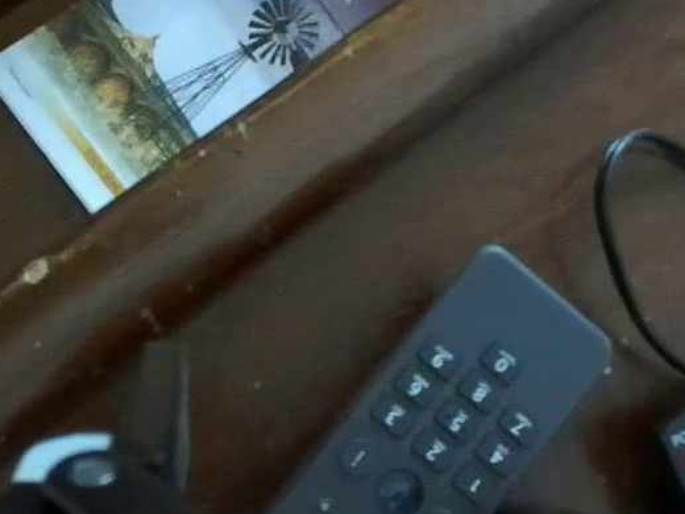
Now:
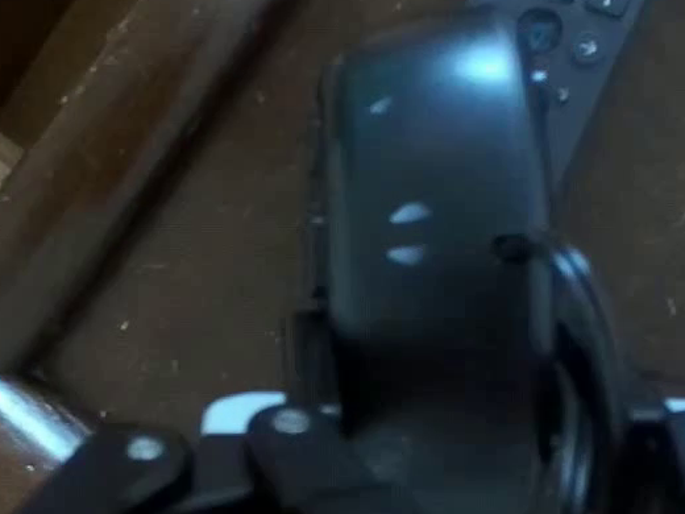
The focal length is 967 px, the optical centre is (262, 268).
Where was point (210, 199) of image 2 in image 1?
out of view
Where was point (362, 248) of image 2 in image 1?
out of view
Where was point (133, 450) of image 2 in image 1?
on the gripper
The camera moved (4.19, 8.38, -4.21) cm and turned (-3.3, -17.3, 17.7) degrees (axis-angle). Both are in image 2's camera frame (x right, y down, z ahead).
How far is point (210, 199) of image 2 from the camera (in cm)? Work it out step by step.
Match in image 1: out of view, so can't triangulate
Estimated depth: about 29.8 cm
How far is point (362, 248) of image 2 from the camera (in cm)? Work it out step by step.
Match in image 1: out of view, so can't triangulate
Estimated depth: about 17.2 cm
